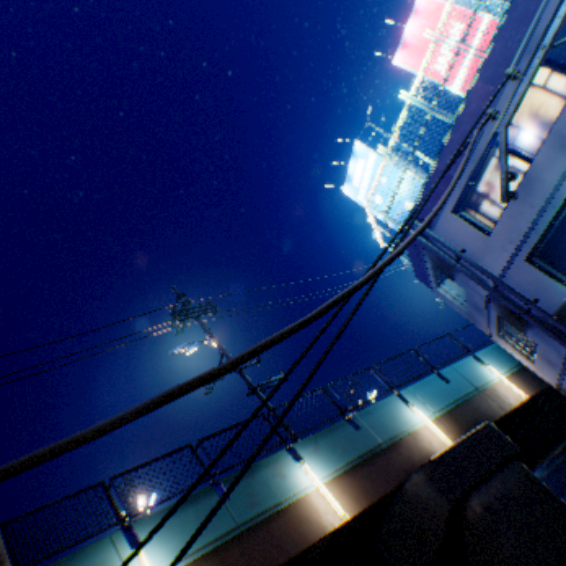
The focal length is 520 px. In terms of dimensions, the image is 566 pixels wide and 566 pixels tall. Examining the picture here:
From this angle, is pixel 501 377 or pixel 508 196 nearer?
pixel 508 196

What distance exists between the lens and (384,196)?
886 inches

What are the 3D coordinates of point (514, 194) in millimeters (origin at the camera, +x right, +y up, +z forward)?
(3165, 1219, 7247)

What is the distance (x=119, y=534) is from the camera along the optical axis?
477 inches

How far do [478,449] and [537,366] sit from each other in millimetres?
4779

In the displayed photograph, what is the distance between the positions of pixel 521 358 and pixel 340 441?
847 cm

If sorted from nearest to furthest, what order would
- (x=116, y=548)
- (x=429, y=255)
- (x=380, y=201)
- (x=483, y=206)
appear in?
(x=116, y=548) < (x=483, y=206) < (x=429, y=255) < (x=380, y=201)

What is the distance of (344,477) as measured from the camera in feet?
50.1

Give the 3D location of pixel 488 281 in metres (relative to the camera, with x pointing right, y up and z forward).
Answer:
(6.95, 0.08, 18.01)

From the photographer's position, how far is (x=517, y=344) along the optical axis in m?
20.1

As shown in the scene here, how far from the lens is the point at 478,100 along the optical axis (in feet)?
56.1

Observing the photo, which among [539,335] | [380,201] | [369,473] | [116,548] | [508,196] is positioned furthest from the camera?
[380,201]

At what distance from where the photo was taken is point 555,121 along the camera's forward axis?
50.8 feet

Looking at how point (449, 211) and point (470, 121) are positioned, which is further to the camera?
point (449, 211)

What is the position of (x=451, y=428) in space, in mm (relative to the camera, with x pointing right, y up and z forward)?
(5672, -4914, 18169)

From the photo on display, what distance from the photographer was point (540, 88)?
16.2 m

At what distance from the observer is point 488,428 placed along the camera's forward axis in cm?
1745

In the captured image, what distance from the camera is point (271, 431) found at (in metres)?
3.93

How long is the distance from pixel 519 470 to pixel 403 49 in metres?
15.9

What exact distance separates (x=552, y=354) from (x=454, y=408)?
3.78m

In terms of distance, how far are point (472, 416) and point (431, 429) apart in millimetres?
2080

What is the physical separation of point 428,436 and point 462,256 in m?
6.14

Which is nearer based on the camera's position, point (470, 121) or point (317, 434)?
point (317, 434)
